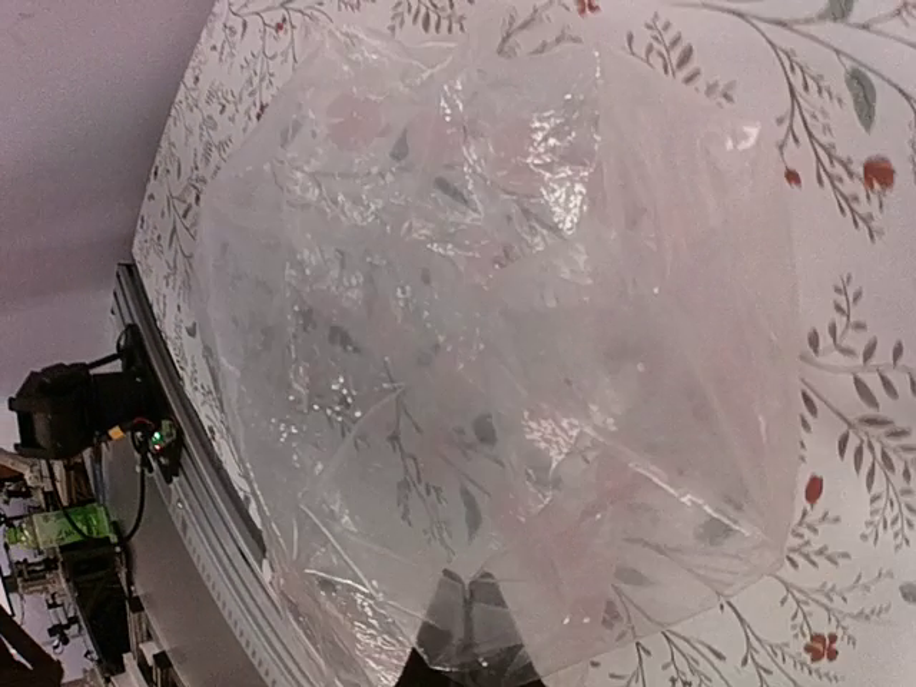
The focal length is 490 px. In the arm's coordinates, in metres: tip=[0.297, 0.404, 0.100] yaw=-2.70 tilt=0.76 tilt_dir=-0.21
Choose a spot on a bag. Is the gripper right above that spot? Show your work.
Bag: pixel (497, 275)
Where the gripper would land: (615, 481)
Error right in the picture ≈ -0.048 m
Error up in the picture ≈ 0.077 m
Picture right, in the arm's axes = (cos(yaw), sin(yaw)) = (cos(-2.70), sin(-2.70)) = (-0.904, -0.427)
Picture up, in the arm's axes = (-sin(yaw), cos(yaw)) = (0.427, -0.904)
Move = error right × picture right + error up × picture up = -0.048 × (-0.904, -0.427) + 0.077 × (0.427, -0.904) = (0.076, -0.049) m
Goal = tip + move = (0.297, 0.404) + (0.076, -0.049) = (0.373, 0.355) m
Distance to move = √(0.076² + (-0.049)²) = 0.090 m
Lined up (within 0.02 m)? 0.090 ≥ 0.02, so no
